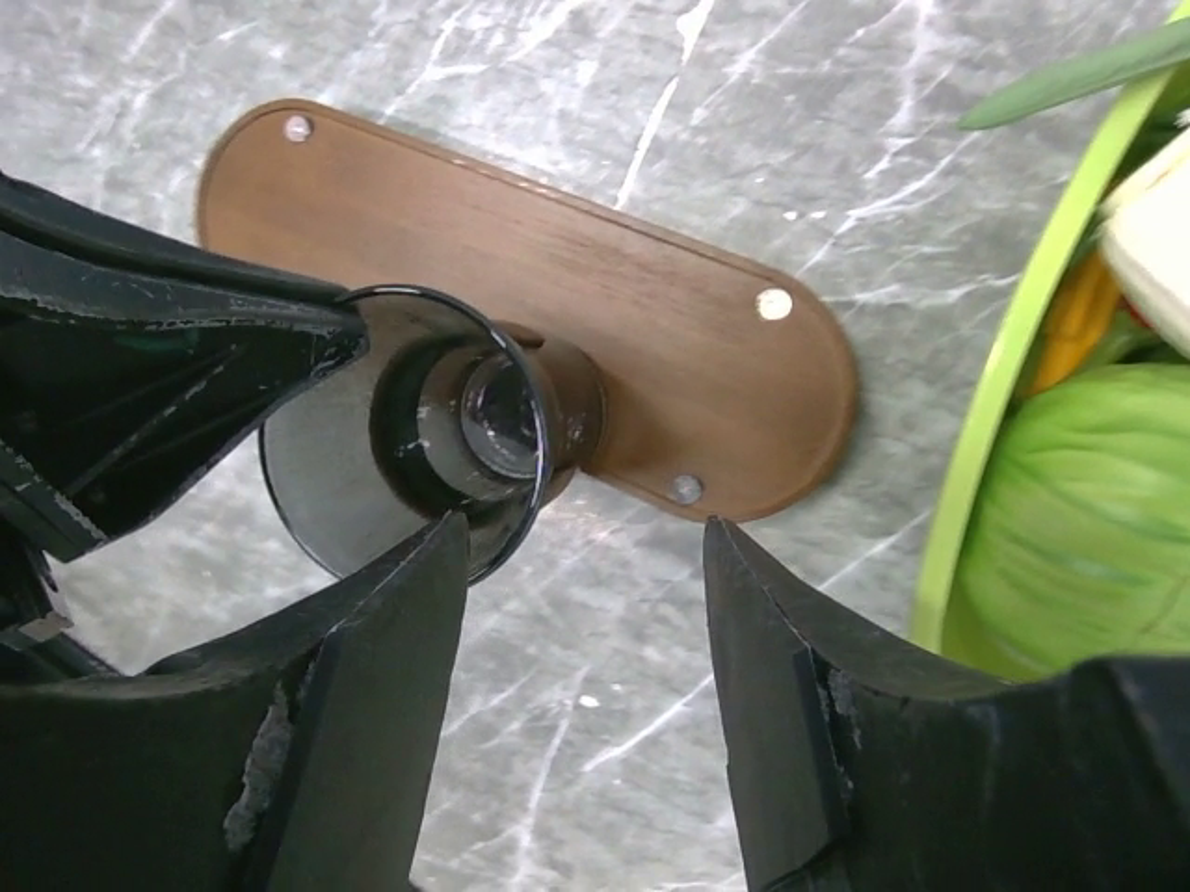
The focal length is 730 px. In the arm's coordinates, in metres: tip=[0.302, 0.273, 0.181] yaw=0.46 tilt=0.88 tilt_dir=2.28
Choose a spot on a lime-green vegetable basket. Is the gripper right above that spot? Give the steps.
Lime-green vegetable basket: pixel (943, 627)
Going straight down, the gripper lands at: (703, 478)
Offset right in the picture ≈ 0.081 m
Offset up in the picture ≈ -0.040 m
Picture right, in the arm's axes = (cos(yaw), sin(yaw)) = (cos(0.46), sin(0.46)) = (0.896, 0.444)
Picture up, in the arm's axes = (-sin(yaw), cos(yaw)) = (-0.444, 0.896)
Move = offset right × picture right + offset up × picture up = 0.081 × (0.896, 0.444) + (-0.040) × (-0.444, 0.896) = (0.090, 0.000) m
Target = tip + move = (0.302, 0.273) + (0.090, 0.000) = (0.392, 0.273) m
Distance to move = √(0.090² + 0.000²) = 0.090 m
Lined up (within 0.02 m)? 0.090 ≥ 0.02, so no
